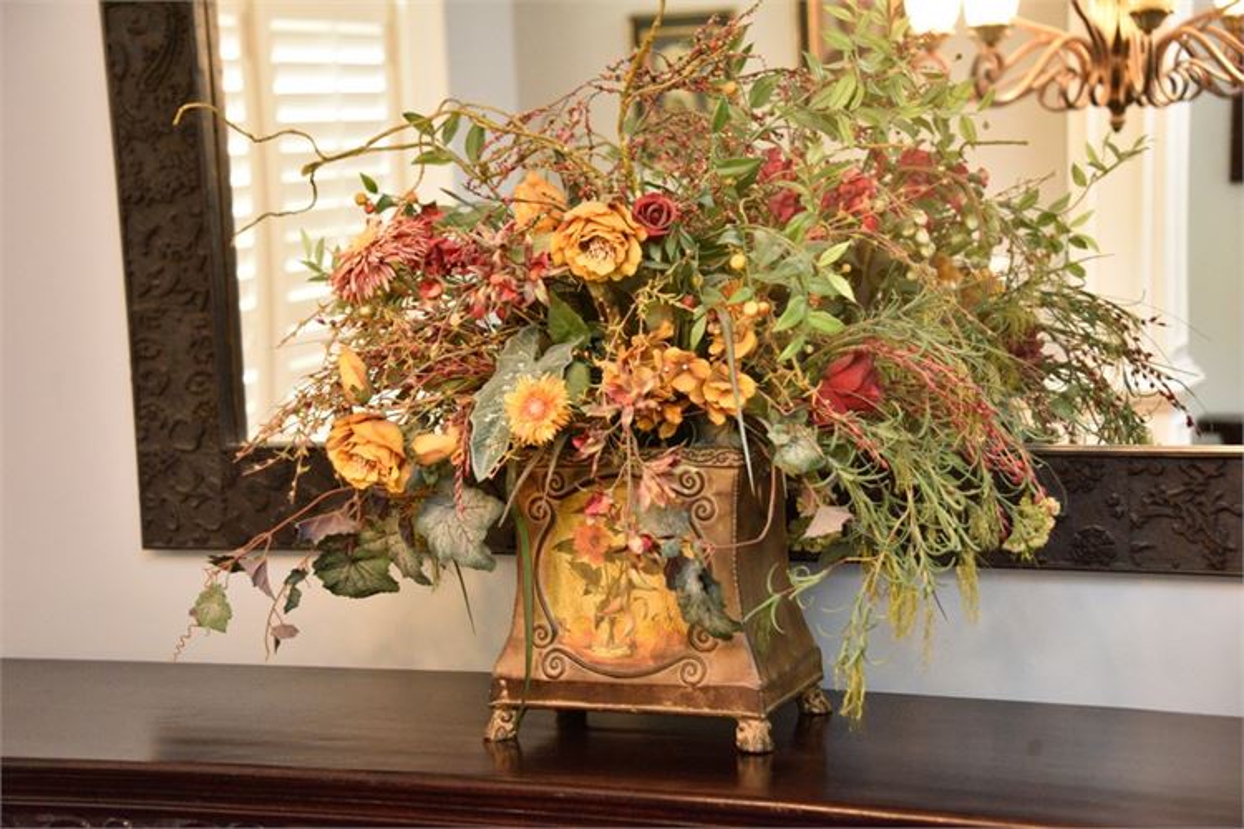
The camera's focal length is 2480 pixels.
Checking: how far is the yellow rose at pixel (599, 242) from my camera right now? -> approx. 209.6 centimetres
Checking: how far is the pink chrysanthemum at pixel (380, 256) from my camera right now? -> approx. 218.3 centimetres
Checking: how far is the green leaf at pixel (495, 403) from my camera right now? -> approx. 214.1 centimetres
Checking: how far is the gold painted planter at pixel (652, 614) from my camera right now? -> approx. 220.2 centimetres
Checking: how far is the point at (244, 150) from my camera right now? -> approx. 261.8 centimetres
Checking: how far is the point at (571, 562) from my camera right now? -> approx. 221.4 centimetres
